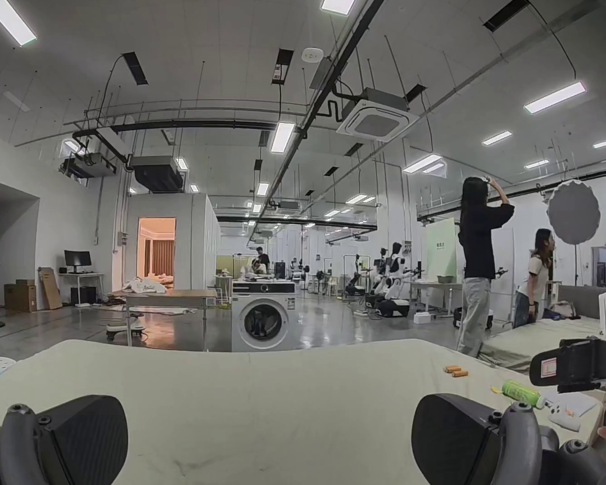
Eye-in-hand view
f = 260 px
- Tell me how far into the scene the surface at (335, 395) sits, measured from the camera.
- about 73.2cm
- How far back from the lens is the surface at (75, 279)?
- about 444.3cm
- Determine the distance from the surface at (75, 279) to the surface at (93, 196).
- about 237.5cm
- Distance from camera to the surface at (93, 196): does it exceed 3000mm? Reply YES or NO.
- YES
